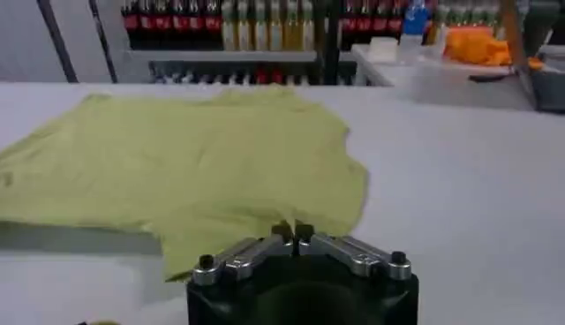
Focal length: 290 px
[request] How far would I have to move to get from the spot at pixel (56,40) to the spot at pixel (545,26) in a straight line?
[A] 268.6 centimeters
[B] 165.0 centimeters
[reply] A
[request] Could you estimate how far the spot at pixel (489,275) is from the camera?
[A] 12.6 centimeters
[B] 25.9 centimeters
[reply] B
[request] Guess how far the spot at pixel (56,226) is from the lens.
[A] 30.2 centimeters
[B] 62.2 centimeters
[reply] A
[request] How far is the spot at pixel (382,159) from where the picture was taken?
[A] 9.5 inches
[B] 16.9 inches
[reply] B
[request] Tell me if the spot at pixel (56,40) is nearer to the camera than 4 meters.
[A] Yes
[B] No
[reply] A
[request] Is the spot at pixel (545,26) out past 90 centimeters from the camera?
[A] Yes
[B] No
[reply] A
